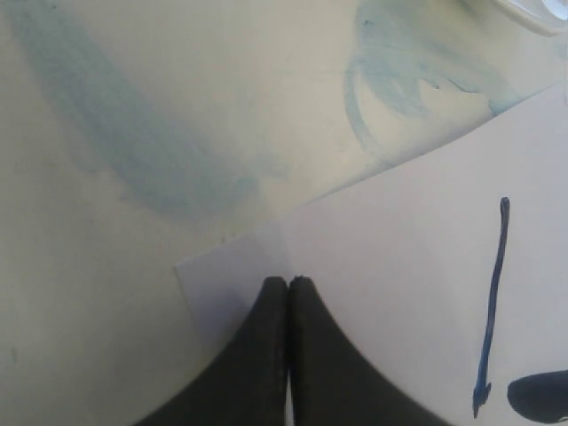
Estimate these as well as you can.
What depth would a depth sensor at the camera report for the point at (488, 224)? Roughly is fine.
193 millimeters
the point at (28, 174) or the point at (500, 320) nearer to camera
The point at (28, 174)
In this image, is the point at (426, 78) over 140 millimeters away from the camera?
Yes
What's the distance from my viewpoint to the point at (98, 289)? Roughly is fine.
98 millimeters
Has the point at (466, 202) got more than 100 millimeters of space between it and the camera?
Yes
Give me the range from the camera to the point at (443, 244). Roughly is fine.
172 millimeters
